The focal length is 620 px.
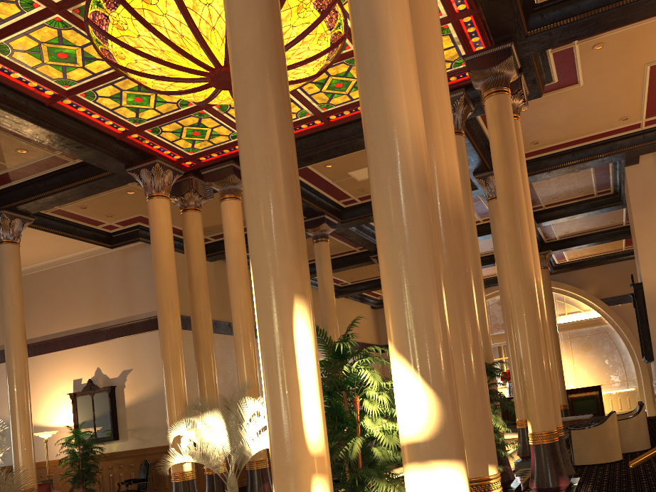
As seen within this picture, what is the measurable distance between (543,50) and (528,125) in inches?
118

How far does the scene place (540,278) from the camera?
8.50m

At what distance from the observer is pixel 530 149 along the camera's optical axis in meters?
12.5

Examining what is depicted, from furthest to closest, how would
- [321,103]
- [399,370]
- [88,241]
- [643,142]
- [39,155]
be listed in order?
[88,241], [643,142], [39,155], [321,103], [399,370]

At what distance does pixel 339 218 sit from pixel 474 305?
1061 cm

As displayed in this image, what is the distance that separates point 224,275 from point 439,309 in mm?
14220

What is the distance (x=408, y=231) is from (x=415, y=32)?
180cm

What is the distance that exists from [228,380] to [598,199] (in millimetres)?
10586

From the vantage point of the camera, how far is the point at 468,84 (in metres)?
9.79

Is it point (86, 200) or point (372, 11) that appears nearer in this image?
point (372, 11)

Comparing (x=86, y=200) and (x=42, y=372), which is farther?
(x=42, y=372)

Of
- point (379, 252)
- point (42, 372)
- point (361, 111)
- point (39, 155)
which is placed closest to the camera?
point (379, 252)

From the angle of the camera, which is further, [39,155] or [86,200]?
[86,200]

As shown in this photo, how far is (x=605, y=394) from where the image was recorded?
864 inches

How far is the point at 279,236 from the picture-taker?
376cm

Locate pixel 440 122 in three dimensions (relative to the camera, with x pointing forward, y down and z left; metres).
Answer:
(4.37, -0.82, -0.76)

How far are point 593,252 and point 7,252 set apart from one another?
1831 centimetres

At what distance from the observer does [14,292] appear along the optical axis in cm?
1179

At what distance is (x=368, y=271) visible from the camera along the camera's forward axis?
826 inches

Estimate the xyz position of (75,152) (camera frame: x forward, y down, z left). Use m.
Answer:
(10.15, -1.33, 3.77)

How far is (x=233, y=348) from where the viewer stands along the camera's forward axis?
16.6 m

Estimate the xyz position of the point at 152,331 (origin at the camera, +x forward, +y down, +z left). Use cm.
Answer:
(1476, 202, 404)

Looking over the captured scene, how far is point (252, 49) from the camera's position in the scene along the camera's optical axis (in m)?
4.07
